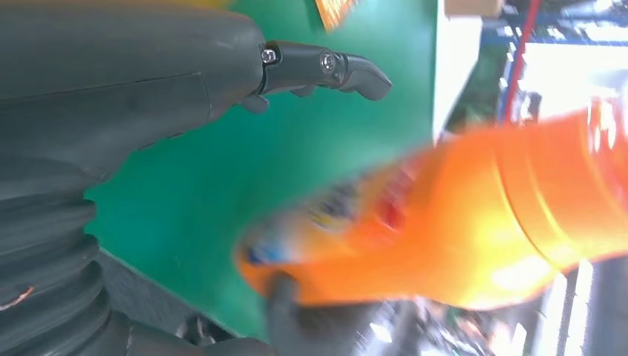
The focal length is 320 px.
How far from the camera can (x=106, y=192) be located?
237mm

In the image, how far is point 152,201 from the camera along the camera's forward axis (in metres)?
0.272
